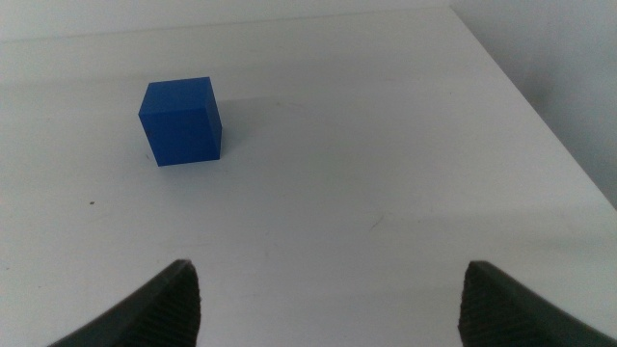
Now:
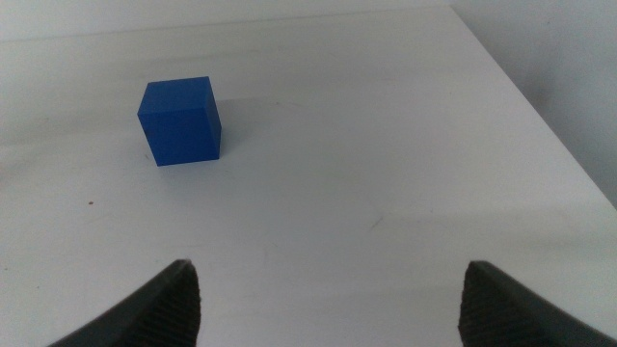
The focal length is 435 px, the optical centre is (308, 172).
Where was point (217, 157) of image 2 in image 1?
[218, 157]
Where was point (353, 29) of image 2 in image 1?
[353, 29]
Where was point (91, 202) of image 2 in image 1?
[92, 202]
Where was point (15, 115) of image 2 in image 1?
[17, 115]
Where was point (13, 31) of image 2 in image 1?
[14, 31]
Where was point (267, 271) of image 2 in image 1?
[268, 271]
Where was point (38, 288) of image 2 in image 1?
[39, 288]
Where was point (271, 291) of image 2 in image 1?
[272, 291]
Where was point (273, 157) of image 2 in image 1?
[273, 157]
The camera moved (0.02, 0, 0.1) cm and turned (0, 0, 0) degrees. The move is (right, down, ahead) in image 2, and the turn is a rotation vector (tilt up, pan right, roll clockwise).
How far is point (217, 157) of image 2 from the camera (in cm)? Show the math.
In image 1: (218, 157)
Lens distortion: small
Corrected for the turn = (218, 157) rotated by (0, 0, 0) degrees = (218, 157)
Parallax in x = 218 - 217 = 1 px, too small to triangulate
Estimated depth ≈ 37.1 cm
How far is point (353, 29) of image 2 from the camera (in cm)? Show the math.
In image 1: (353, 29)
Lens distortion: small
Corrected for the turn = (353, 29) rotated by (0, 0, 0) degrees = (353, 29)
Parallax in x = 353 - 353 = 0 px, too small to triangulate
Estimated depth ≈ 56.2 cm
